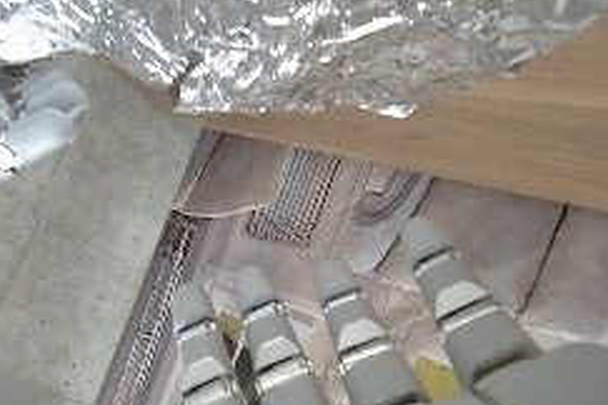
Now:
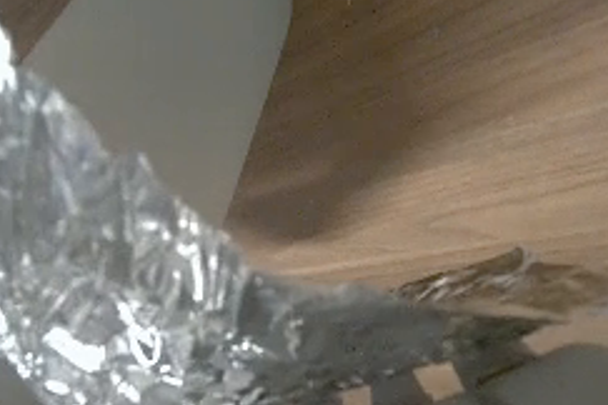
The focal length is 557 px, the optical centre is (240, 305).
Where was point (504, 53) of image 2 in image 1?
out of view
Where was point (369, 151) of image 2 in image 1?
out of view
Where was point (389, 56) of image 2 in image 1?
out of view
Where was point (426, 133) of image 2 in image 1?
out of view
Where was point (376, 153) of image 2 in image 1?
out of view
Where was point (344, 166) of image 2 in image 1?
out of view
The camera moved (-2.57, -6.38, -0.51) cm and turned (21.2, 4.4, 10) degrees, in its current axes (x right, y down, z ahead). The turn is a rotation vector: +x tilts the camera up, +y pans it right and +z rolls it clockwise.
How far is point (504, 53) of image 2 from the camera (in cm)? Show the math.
Same point in image 1: out of view, so can't triangulate
Estimated depth ≈ 21.9 cm
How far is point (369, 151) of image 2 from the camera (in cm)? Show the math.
Same point in image 1: out of view, so can't triangulate
Estimated depth ≈ 28.8 cm
